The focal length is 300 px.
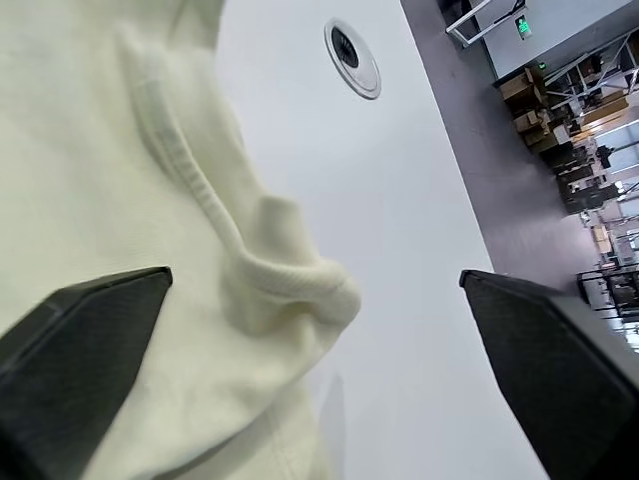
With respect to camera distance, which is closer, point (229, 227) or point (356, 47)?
point (229, 227)

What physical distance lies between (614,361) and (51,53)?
151 mm

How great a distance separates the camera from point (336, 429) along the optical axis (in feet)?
0.425

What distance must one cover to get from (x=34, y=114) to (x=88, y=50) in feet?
0.097

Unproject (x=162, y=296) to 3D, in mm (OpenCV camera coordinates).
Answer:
(-48, 12, 93)

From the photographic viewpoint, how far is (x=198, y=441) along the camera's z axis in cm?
8.7

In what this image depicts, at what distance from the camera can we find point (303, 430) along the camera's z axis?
0.116 meters

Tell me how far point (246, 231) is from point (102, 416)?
69mm

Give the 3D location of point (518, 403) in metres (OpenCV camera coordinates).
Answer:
(0.047, 0.035, 0.072)

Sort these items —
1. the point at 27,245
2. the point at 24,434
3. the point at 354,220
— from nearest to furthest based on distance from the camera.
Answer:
the point at 24,434
the point at 27,245
the point at 354,220

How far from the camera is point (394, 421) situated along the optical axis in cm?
15.8

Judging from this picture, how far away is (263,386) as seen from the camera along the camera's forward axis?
0.336ft

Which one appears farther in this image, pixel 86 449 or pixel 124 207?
pixel 124 207

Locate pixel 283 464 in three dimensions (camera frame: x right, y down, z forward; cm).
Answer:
(-1.3, 7.3, 10.7)

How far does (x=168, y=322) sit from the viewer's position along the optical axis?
91 millimetres

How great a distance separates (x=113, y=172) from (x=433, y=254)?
0.696 feet

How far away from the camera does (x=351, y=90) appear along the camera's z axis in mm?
216

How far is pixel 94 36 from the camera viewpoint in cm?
9.5

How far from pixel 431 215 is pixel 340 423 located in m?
0.184

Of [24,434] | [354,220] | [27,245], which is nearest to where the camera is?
[24,434]

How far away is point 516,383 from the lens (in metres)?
0.072

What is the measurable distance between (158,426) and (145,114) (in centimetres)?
9.6

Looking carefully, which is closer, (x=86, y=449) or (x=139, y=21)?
(x=86, y=449)
